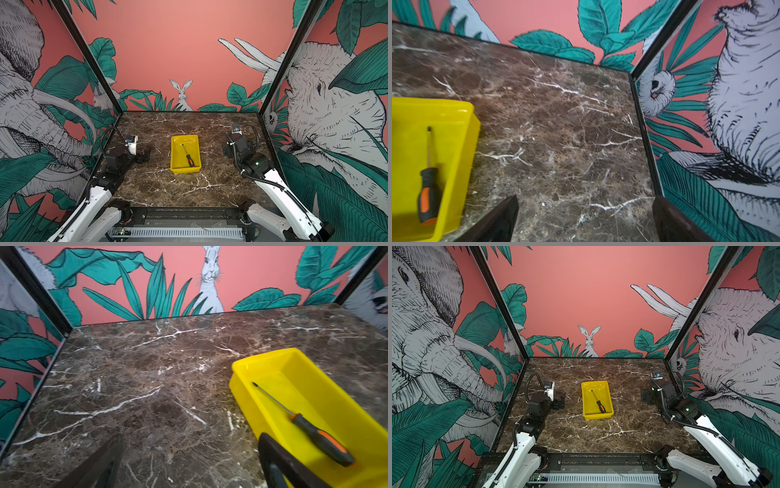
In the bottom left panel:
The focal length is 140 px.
measured distance the bin at [247, 396] to point [166, 274]: 42.4 cm
point [153, 323] distance from viewpoint: 48.6 cm
more remote of point [166, 274] and point [55, 477]: Point [166, 274]
point [193, 382] depth from viewpoint: 34.6 cm
